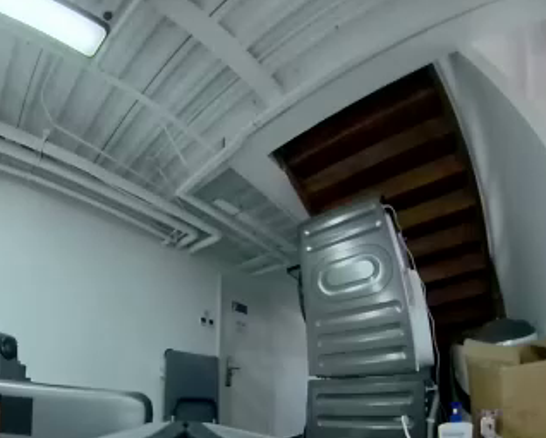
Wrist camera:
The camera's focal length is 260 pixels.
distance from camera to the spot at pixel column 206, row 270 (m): 2.96
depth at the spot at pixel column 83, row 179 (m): 1.75
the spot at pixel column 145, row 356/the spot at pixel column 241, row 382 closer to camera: spot at pixel column 145, row 356
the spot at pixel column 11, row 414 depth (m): 0.05
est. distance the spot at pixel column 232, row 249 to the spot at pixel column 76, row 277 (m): 2.02
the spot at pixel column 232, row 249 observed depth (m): 3.35
